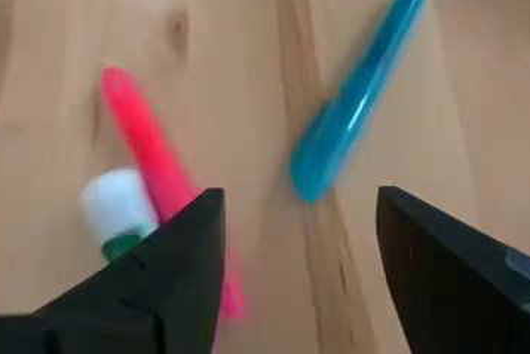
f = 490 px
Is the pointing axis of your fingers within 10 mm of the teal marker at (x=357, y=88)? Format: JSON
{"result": false}
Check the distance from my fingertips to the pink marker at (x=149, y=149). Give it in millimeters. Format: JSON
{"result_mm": 63}
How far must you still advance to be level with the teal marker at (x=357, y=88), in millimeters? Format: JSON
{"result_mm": 57}
